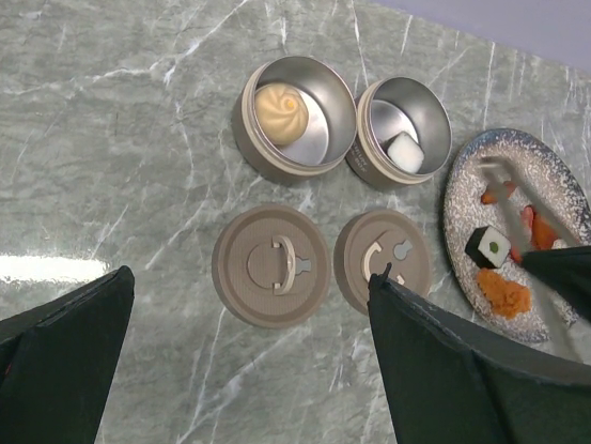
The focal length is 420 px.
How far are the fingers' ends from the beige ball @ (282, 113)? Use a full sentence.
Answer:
The beige ball @ (282, 113) is located 27.2 centimeters from the end effector's fingertips.
